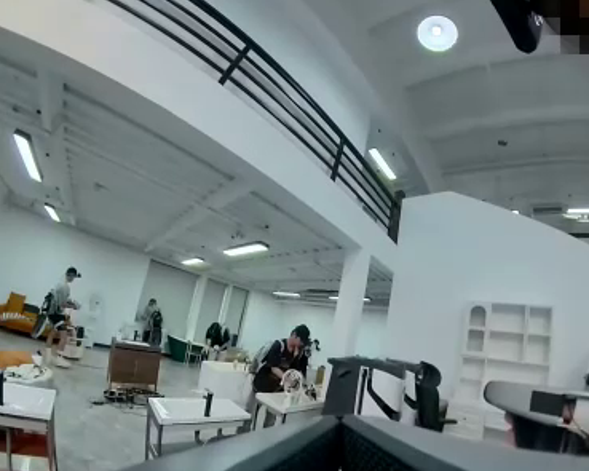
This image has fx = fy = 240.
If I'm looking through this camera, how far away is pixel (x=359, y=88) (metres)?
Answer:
3.43 m.
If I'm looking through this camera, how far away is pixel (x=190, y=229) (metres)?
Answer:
4.08 m.
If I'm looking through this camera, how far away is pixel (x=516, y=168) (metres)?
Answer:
4.18 m.
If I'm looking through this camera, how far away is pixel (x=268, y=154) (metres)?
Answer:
2.00 m.
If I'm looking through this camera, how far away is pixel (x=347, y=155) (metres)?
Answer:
2.99 m.
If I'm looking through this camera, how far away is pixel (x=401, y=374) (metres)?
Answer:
1.67 m.
